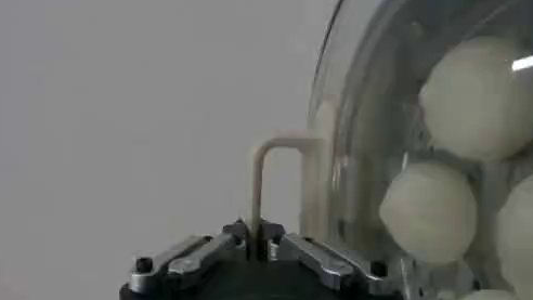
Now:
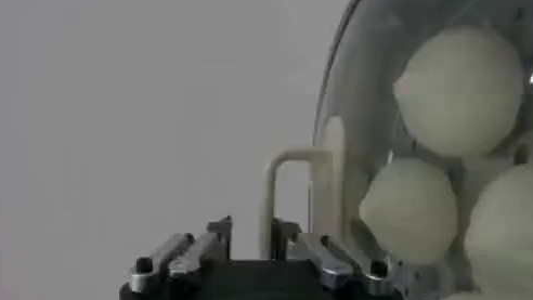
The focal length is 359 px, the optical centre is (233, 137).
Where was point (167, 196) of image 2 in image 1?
[177, 198]
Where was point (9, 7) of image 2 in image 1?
[23, 8]
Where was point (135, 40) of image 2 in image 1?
[148, 43]
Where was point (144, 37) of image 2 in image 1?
[157, 40]
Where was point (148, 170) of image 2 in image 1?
[159, 172]
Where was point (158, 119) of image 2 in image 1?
[169, 122]
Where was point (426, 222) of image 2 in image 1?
[446, 223]
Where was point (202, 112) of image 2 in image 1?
[212, 115]
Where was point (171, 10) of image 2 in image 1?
[184, 14]
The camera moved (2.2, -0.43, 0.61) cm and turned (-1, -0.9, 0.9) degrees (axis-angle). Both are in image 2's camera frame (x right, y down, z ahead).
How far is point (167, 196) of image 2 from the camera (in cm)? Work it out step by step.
Same point in image 1: (177, 198)
Lens distortion: small
Without the rotation = (177, 198) rotated by (1, 0.9, -0.9) degrees = (184, 192)
Parallax in x = 184 - 167 = 17 px
Pixels from centre = 184 - 233 = -49 px
Depth = (focal length * move right - pixels from centre * move ahead) / parallax = (359 * 2.2 - (-49) * 0.61) / 17 = (789.8 - (-29.89)) / 17 = 819.69 / 17 = 48.2 cm
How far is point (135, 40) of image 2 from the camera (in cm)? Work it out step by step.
Same point in image 1: (148, 43)
Lens distortion: small
Without the rotation = (148, 43) rotated by (1, 0.9, -0.9) degrees = (152, 38)
Parallax in x = 152 - 135 = 17 px
Pixels from centre = 152 - 233 = -81 px
Depth = (focal length * move right - pixels from centre * move ahead) / parallax = (359 * 2.2 - (-81) * 0.61) / 17 = (789.8 - (-49.41)) / 17 = 839.21 / 17 = 49.4 cm
